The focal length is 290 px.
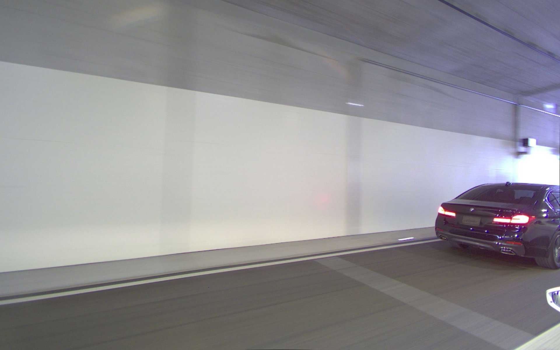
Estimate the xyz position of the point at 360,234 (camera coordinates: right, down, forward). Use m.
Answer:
(2.05, 1.43, 7.52)

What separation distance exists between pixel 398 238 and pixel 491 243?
2739 millimetres

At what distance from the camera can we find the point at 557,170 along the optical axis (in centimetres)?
1409

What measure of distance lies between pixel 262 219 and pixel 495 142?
33.9 feet

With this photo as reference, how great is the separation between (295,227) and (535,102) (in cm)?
1353

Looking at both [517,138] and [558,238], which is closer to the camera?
[558,238]

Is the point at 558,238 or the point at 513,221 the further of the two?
the point at 558,238

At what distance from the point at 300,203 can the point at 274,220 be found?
777 mm

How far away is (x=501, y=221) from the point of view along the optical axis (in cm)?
452

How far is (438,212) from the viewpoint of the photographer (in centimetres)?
518

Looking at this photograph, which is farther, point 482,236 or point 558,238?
point 558,238

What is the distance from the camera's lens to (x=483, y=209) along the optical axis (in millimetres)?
4670

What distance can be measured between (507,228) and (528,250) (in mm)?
700

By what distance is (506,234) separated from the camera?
4379 millimetres

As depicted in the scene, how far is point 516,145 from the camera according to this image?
1206 cm

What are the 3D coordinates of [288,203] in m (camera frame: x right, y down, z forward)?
(0.15, 0.57, 6.56)

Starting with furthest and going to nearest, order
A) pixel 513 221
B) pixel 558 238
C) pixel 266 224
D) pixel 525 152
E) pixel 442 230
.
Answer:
pixel 525 152
pixel 558 238
pixel 266 224
pixel 442 230
pixel 513 221

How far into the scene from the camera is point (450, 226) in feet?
16.2

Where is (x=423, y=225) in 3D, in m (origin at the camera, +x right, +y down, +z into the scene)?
(2.63, 0.87, 5.35)

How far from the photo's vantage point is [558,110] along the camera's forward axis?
14.2 metres

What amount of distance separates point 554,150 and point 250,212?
16070 mm

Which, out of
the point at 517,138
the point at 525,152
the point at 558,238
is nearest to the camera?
the point at 558,238

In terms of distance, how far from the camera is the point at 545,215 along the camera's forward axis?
4901 mm
